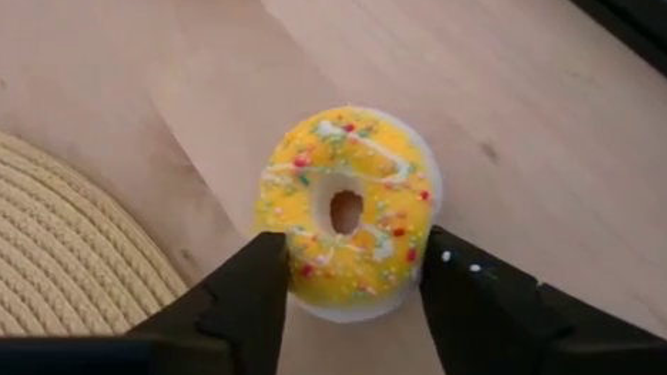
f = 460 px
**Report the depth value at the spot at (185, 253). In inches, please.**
4.4 inches.

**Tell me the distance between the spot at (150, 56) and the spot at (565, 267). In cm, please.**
11.4 centimeters.

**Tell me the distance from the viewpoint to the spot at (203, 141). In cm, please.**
11.6 centimeters.

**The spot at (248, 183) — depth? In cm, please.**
11.2 centimeters.

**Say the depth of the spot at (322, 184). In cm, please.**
9.7 centimeters.

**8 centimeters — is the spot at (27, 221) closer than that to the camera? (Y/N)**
N.

